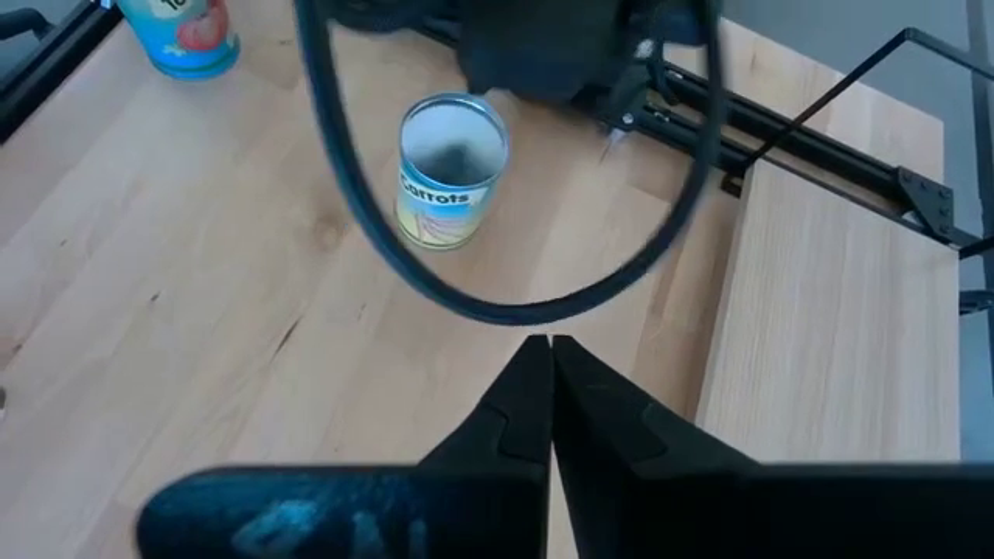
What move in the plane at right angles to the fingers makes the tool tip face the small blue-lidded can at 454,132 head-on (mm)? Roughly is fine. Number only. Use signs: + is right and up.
(-37, 29)
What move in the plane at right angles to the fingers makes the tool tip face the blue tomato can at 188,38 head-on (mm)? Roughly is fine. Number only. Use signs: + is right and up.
(-228, 89)
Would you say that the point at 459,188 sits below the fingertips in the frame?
no
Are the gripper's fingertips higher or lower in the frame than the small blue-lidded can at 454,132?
lower
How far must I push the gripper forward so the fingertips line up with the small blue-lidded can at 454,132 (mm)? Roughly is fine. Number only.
230
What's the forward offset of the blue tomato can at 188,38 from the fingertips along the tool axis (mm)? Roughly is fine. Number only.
292
